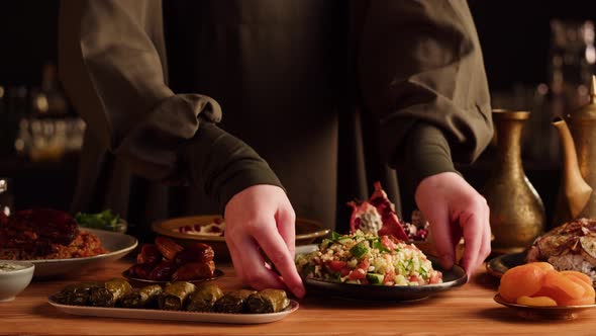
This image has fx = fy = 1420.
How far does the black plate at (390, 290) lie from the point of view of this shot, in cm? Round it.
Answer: 178
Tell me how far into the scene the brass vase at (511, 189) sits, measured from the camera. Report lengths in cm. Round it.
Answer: 219
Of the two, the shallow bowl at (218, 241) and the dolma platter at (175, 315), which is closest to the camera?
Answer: dolma platter
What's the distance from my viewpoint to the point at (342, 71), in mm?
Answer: 2510
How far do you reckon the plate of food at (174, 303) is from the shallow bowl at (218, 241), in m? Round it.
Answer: 0.34
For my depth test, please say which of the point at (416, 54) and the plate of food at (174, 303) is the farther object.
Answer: point at (416, 54)
